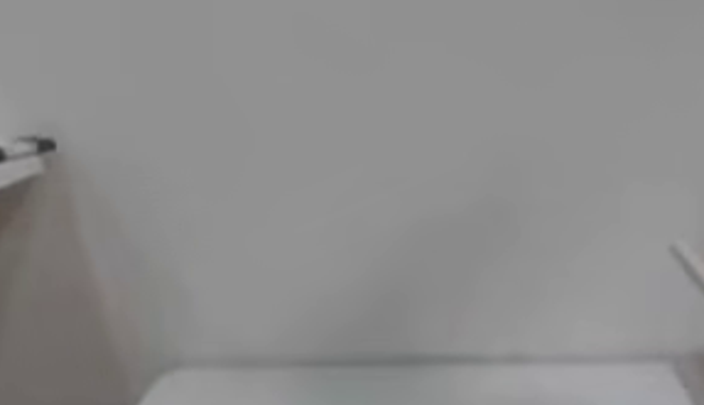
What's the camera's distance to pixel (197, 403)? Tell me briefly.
Maybe 66.2 centimetres.

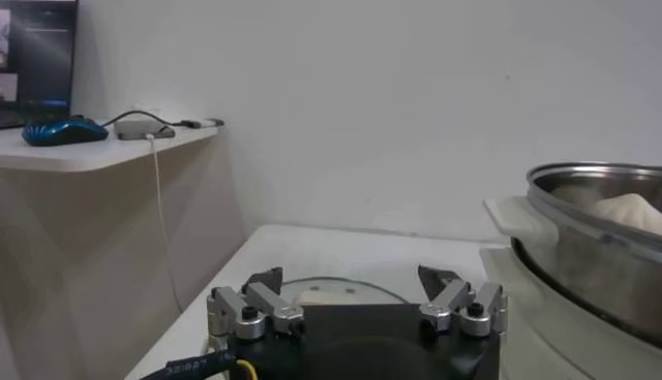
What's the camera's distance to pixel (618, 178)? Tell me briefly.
Maybe 41.0 centimetres.

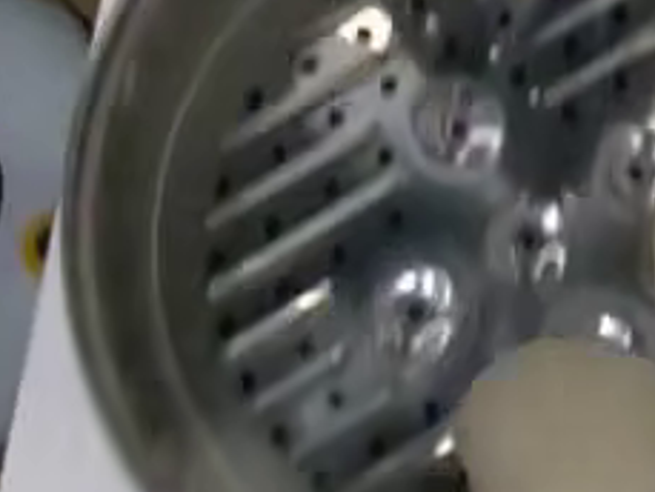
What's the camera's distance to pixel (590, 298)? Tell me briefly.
Maybe 34.9 centimetres.

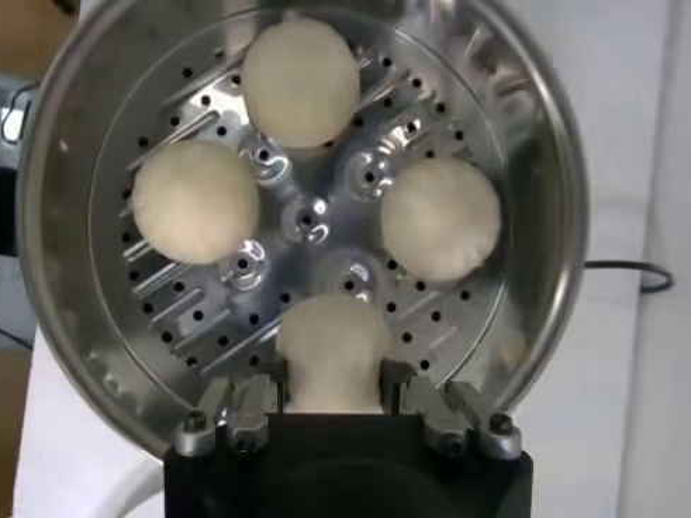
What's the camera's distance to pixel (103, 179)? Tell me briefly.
Maybe 28.6 centimetres.

